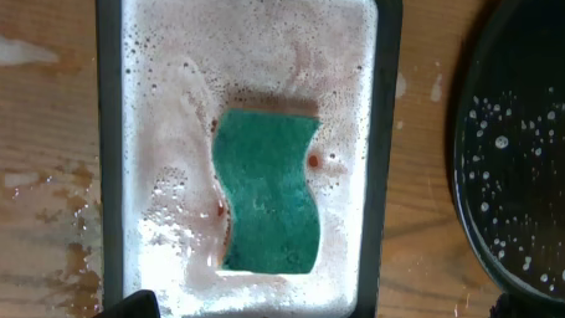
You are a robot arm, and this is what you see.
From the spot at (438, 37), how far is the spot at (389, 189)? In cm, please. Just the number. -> 12.7
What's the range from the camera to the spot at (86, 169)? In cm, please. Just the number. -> 29.1
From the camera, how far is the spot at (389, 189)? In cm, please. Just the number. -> 32.4
